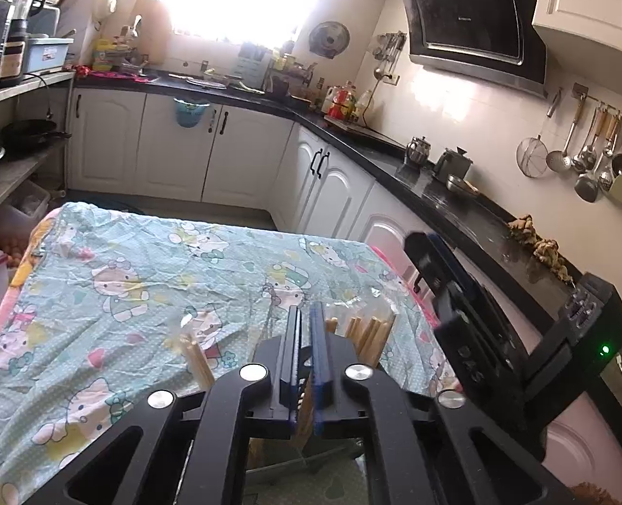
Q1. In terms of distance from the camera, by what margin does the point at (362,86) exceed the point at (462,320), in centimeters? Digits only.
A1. 177

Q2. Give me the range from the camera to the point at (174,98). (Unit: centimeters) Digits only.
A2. 122

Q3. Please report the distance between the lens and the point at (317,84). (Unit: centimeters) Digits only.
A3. 188

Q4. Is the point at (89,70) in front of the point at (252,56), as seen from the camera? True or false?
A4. True.

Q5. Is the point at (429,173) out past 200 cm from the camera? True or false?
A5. False.

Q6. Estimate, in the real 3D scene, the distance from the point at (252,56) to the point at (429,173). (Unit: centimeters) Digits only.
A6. 141

